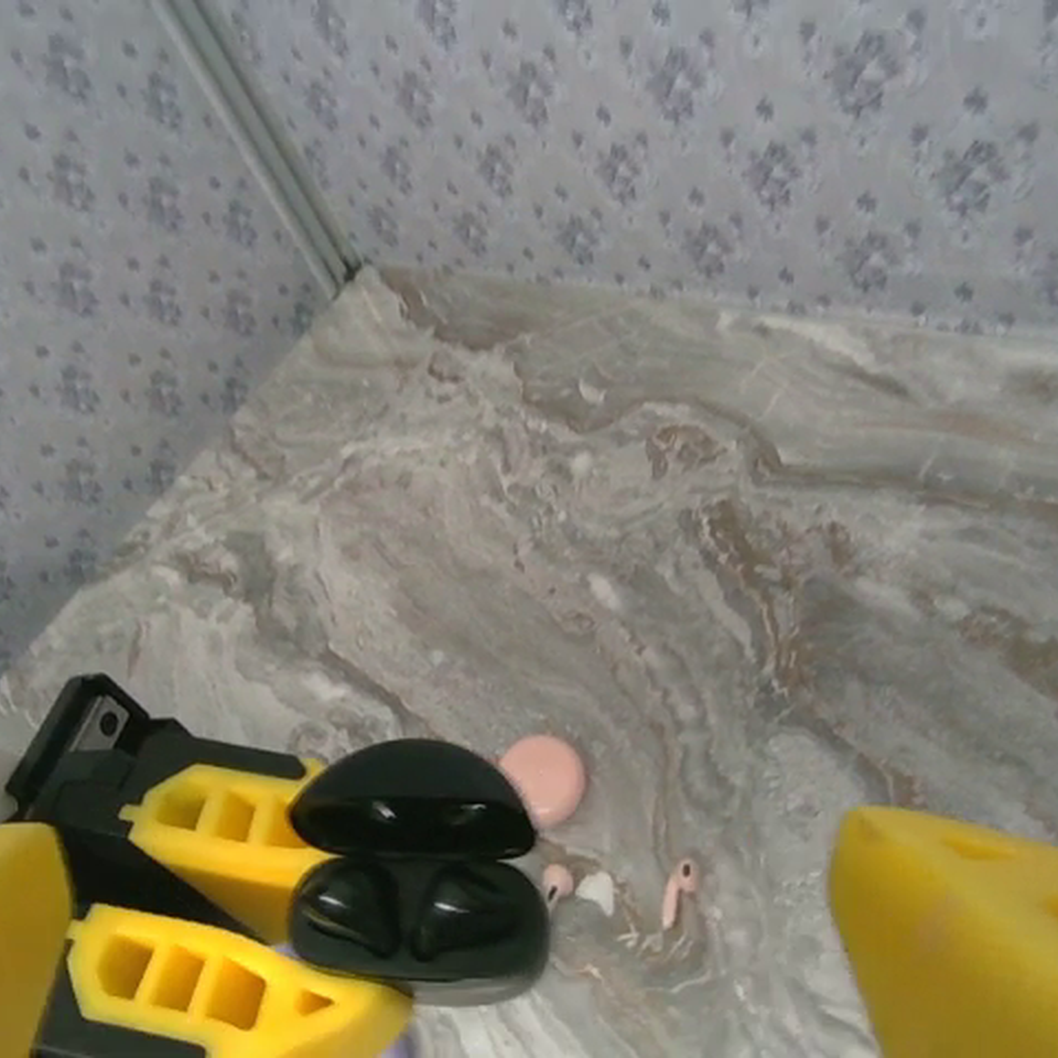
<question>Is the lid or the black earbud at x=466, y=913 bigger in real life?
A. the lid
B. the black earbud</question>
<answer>A</answer>
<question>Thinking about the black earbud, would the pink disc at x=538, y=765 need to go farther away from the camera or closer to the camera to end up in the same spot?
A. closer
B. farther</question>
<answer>A</answer>
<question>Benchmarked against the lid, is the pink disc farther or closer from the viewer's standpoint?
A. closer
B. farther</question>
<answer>B</answer>
